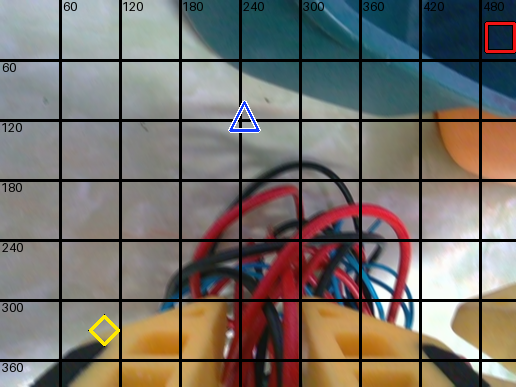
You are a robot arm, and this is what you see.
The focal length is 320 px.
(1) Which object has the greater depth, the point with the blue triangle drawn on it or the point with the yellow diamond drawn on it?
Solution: the point with the blue triangle drawn on it
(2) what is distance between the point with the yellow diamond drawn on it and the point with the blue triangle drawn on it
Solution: 9.3 centimetres
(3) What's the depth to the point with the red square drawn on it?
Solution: 14.7 centimetres
